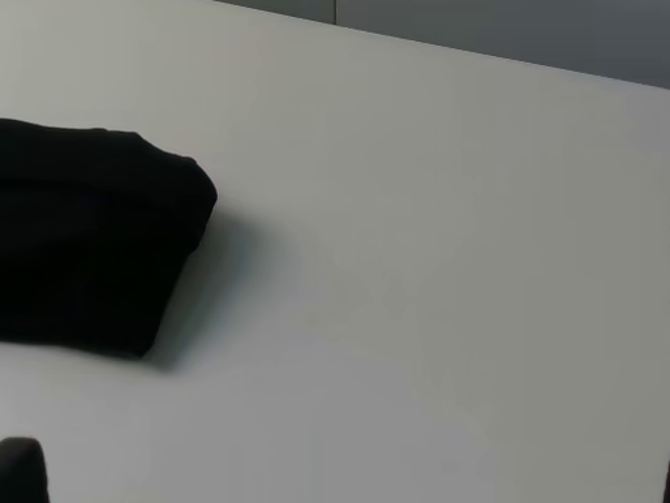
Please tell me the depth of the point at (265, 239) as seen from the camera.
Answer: Around 51.3 centimetres.
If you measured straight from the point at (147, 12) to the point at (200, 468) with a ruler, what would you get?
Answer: Around 44.7 centimetres.
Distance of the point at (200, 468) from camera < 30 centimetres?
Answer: No.
